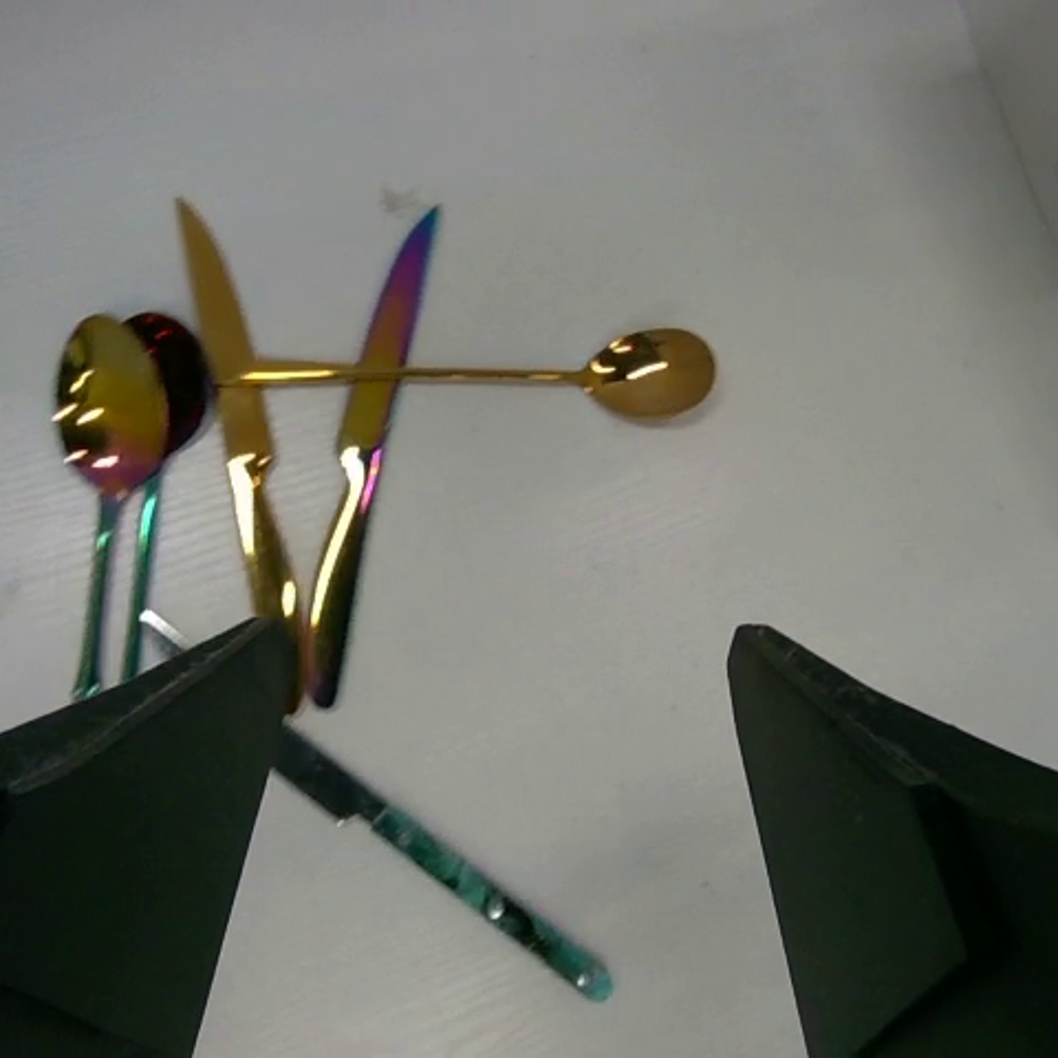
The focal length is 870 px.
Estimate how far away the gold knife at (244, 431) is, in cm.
36.5
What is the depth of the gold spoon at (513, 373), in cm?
35.9
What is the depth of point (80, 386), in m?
0.317
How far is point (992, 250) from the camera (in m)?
0.417
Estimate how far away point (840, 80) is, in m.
0.417
